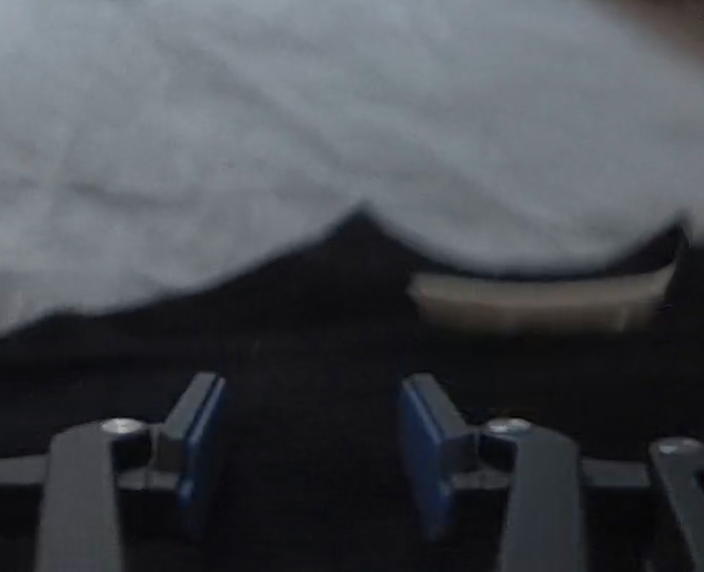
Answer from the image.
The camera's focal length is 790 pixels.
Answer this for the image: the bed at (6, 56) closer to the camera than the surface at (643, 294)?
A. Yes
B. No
B

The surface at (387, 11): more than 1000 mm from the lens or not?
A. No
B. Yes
A

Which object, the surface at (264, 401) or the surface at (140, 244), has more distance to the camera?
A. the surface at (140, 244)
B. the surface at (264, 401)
A

